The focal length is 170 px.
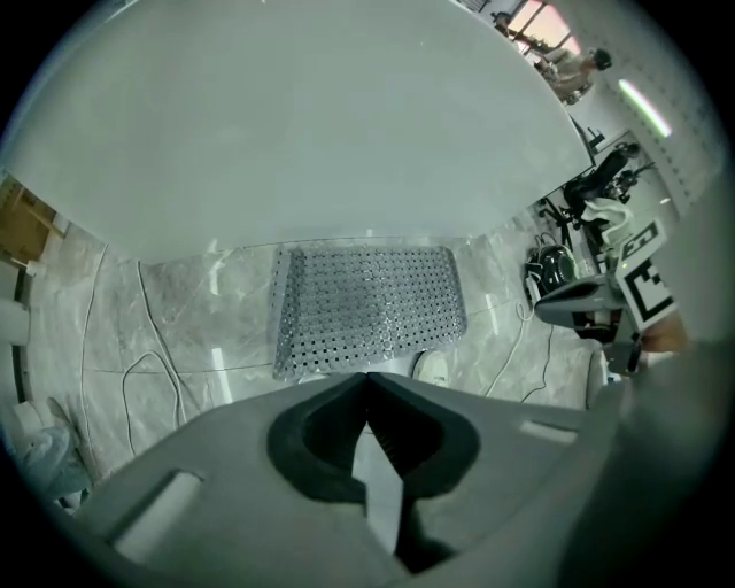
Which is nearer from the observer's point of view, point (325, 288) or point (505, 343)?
point (325, 288)

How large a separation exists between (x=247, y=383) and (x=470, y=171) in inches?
30.08

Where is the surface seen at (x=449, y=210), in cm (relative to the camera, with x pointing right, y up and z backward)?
(26.3, 24.5, -48.2)

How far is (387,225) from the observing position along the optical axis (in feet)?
1.712

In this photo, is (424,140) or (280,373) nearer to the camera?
(424,140)

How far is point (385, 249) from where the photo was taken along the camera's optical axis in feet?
1.864

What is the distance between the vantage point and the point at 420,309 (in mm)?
549

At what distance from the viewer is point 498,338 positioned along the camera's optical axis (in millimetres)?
623

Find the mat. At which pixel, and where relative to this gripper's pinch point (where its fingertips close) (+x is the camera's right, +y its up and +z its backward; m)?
(368, 308), offset (0.000, -0.003, -0.395)

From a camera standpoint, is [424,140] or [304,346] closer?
[424,140]

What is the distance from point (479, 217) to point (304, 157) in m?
0.602

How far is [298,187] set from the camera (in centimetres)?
30.8

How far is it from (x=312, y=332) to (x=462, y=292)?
0.554 m

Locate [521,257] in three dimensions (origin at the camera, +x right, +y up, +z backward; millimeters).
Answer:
(925, 186, -811)

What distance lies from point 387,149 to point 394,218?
23.9 centimetres

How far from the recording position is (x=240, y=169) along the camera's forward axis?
8.78 inches

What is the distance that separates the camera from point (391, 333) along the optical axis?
0.505m

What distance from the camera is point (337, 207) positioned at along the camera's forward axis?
398 millimetres
